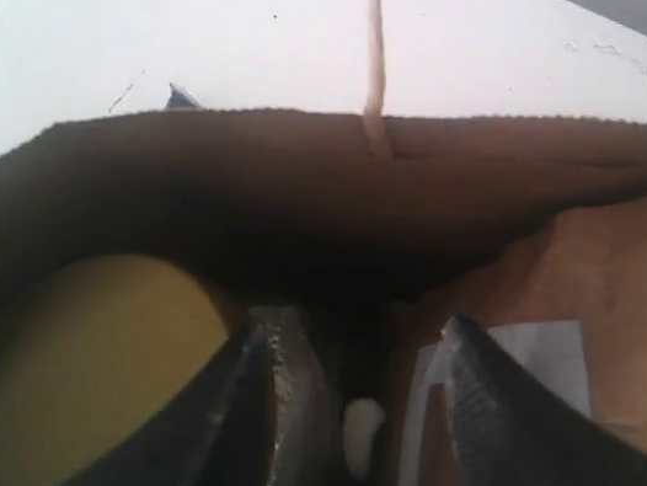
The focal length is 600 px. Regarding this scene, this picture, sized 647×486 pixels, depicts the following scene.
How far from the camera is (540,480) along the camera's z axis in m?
0.07

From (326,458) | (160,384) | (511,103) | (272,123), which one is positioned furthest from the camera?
(511,103)

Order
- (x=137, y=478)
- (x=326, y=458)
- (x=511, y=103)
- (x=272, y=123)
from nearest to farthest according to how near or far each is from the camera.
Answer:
(x=137, y=478)
(x=272, y=123)
(x=326, y=458)
(x=511, y=103)

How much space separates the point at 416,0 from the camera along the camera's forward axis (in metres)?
0.47

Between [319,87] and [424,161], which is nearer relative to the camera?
[424,161]

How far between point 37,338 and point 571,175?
0.14 m

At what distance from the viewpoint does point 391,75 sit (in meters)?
0.45

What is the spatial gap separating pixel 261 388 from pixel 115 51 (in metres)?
0.42

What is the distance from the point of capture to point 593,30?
45.5 centimetres

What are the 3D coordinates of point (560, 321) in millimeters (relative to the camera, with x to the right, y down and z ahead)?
(55, 18, 140)

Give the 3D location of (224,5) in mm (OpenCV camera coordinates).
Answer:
(-78, -188, 476)

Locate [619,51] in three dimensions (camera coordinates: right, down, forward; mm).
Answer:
(224, -145, 447)

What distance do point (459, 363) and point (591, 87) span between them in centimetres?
40.0

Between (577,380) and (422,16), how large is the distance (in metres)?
0.39

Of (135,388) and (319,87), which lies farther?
(319,87)

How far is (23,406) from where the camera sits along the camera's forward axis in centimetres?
15.7

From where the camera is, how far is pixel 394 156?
0.14 meters

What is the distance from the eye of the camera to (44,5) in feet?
1.58

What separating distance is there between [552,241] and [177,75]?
1.210ft

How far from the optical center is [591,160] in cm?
13.0

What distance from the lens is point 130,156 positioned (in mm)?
143

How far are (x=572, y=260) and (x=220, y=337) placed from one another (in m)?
0.09

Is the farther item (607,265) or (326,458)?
(326,458)
